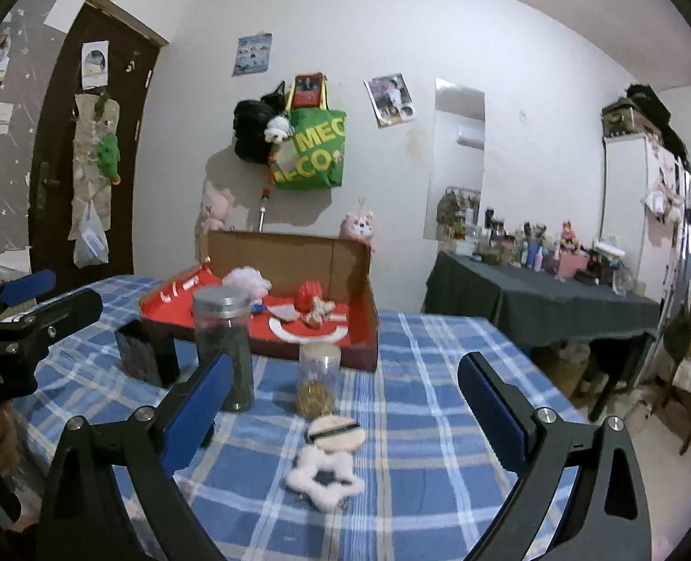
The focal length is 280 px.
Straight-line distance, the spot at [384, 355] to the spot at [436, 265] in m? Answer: ~1.10 m
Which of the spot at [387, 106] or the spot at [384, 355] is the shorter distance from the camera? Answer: the spot at [384, 355]
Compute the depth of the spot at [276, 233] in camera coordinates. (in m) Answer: ~0.58 m
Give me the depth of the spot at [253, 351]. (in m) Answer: ~0.36 m
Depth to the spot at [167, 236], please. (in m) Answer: ~1.45 m
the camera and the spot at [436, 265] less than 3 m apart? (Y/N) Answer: Y
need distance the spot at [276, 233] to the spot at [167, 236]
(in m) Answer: ~1.28 m
